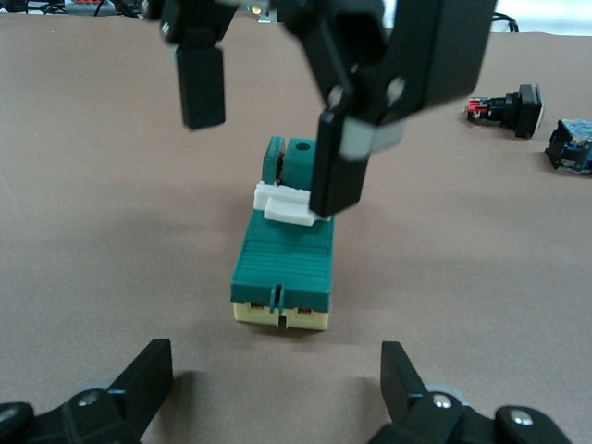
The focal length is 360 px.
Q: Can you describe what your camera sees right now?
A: A blocky device with a contrasting piece across its middle sits on a plain work surface. Black robotic gripper parts reach in from the top of the view, and more black jointed parts show at the bottom corners. Two small dark electronic-looking modules lie off to the right.
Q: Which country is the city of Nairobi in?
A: Kenya
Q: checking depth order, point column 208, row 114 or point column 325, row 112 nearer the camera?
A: Point column 325, row 112
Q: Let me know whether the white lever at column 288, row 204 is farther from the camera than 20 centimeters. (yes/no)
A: No
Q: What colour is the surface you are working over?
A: Brownish tan
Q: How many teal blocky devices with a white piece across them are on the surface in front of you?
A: One
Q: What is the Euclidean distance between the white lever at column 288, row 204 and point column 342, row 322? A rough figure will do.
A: Around 6 centimeters
